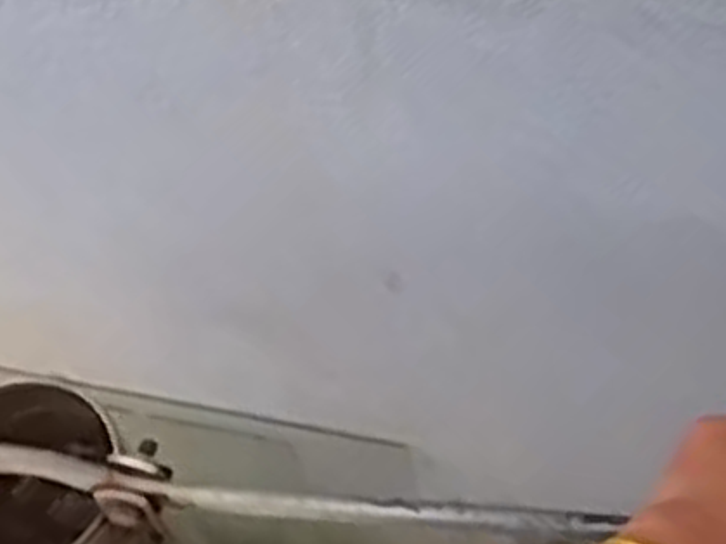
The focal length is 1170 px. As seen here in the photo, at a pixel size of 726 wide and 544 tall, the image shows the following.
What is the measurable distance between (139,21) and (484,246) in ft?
0.693

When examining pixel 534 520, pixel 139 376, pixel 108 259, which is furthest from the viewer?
pixel 139 376

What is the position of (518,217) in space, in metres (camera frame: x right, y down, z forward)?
(0.079, -0.028, 0.585)

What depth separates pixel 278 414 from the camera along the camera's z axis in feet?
2.928

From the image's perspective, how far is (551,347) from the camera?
0.671 metres

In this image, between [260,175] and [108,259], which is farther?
[108,259]

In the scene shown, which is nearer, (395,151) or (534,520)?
(534,520)

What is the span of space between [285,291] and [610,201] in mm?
244

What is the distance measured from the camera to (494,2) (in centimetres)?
44.8

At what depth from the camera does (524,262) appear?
2.024 ft

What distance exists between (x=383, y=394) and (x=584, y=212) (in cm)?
28.7

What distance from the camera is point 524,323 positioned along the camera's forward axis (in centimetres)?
65.9

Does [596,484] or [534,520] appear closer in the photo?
[534,520]

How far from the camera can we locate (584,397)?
2.315ft

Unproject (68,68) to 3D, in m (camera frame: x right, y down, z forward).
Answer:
(-0.142, -0.099, 0.573)

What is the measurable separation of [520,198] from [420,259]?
8.9 cm

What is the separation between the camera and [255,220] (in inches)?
26.25

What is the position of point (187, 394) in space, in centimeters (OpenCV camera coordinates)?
(-13.2, 9.2, 90.5)

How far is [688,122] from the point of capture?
0.490 metres

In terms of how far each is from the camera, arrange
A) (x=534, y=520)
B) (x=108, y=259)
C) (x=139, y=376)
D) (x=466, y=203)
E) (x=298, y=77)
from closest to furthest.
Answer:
(x=534, y=520) → (x=298, y=77) → (x=466, y=203) → (x=108, y=259) → (x=139, y=376)

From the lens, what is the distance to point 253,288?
73.9 cm

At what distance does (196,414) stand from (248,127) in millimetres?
392

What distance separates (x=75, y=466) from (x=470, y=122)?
0.732ft
